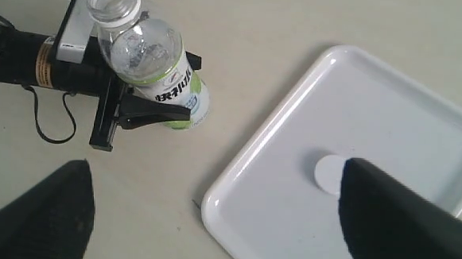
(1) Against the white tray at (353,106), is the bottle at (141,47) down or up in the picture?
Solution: Up.
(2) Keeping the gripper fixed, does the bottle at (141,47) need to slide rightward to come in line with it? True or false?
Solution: True.
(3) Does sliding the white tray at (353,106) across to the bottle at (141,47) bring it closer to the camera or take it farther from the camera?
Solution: Closer.
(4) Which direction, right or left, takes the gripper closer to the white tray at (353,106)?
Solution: Right.
